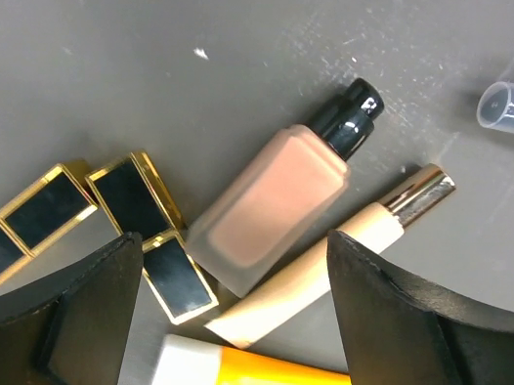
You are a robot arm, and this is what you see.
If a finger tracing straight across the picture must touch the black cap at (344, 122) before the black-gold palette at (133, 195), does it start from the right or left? right
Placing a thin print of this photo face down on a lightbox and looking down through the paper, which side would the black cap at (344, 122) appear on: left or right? left
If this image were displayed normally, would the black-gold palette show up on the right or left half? left
